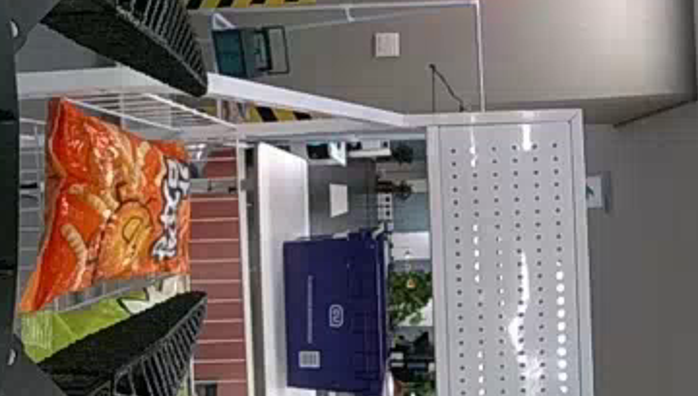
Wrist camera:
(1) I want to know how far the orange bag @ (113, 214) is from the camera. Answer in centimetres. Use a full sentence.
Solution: The distance from the camera to the orange bag @ (113, 214) is 35.3 centimetres.
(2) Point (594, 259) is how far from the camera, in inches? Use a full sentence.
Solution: Point (594, 259) has a depth from the camera of 122.5 inches.
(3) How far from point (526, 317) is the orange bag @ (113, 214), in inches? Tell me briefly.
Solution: Straight-line distance, the orange bag @ (113, 214) to point (526, 317): 18.6 inches.
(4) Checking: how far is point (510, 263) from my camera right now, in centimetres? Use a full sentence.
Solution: The camera is separated from point (510, 263) by 51.7 centimetres.
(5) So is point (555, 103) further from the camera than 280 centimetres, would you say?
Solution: no
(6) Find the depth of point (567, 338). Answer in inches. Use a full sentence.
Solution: The estimated depth of point (567, 338) from the camera is 20.6 inches.
